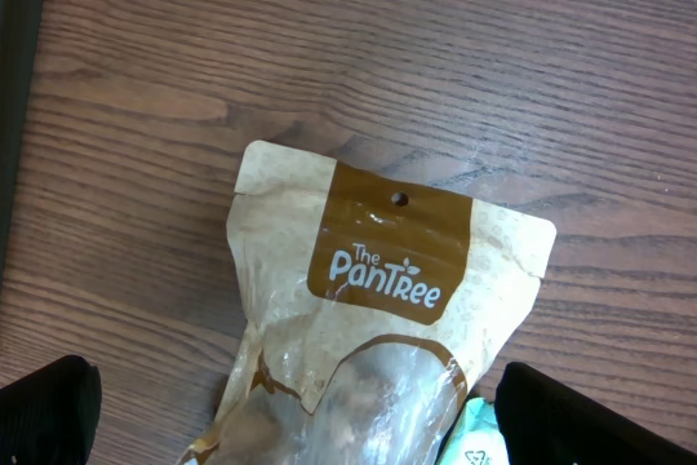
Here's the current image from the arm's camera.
Prompt: Does the brown PanTree pouch at pixel (390,269) appear on the left or right relative to the tool tip?
Response: right

Prompt: In gripper-forward terms, how far away is the pale green wipes packet at pixel (467,444) from the tips? Report lengths in cm.
Response: 6.7

Prompt: Going 4.8 centimetres along the direction the fingers point: short of the brown PanTree pouch at pixel (390,269) still?
Response: yes

Prompt: Determine the left-right offset of the pale green wipes packet at pixel (467,444) from the fingertips. Report lengths in cm.
Response: right by 8.6

